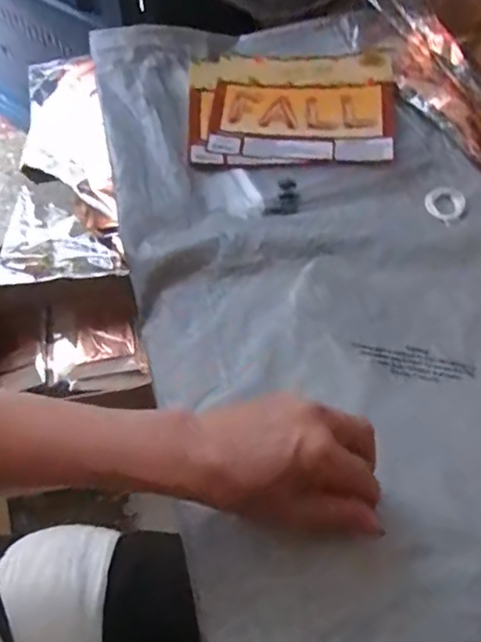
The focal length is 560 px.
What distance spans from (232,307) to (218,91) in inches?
11.19

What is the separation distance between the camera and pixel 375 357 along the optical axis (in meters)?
0.461

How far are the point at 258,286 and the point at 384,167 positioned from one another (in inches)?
7.57

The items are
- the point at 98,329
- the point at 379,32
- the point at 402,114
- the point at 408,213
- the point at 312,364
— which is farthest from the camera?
the point at 98,329

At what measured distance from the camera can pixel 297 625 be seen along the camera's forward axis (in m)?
0.365

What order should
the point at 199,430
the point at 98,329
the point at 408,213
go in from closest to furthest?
the point at 199,430 < the point at 408,213 < the point at 98,329

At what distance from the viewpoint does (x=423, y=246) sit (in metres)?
0.514

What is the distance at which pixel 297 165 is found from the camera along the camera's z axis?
579mm

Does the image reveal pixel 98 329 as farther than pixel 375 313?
Yes

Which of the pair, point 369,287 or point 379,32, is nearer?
point 369,287

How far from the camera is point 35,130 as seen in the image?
0.651 metres

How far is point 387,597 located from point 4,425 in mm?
270

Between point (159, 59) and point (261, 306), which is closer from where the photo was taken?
point (261, 306)

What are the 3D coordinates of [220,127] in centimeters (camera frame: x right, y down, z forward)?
(-2.1, -20.5, 59.6)

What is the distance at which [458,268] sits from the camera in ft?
1.644

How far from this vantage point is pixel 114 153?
55.8 centimetres

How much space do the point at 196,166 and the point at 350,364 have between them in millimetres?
260

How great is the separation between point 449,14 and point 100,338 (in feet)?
2.704

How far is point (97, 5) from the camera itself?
118.8 centimetres

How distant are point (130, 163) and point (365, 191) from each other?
0.768 ft

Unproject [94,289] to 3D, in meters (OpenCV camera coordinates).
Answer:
(-0.293, -0.063, 1.129)

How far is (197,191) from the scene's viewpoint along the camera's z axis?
1.825ft

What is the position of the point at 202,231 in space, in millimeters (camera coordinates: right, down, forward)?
(-36, -83, 527)
